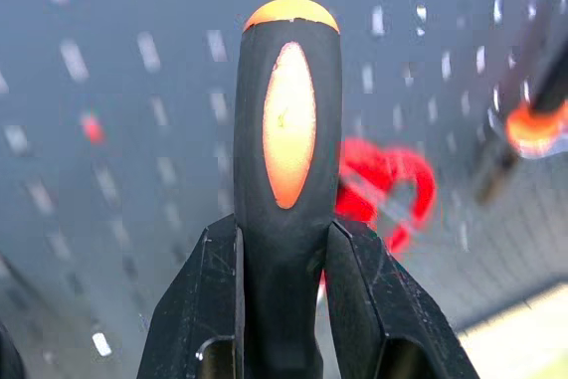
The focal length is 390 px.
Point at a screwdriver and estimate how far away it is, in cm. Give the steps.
Location: (286, 194)
Edge pixels: (234, 215), (331, 219)
Size in the image = √((331 - 234)² + (219 - 215)²) = 97 px
Real size ≈ 2.2 cm
Depth = focal length × real size / size in the image = 390 × 2.2 / 97 = 8.8 cm
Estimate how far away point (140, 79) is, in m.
0.13
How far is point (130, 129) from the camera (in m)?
0.14
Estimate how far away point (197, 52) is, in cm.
13.7
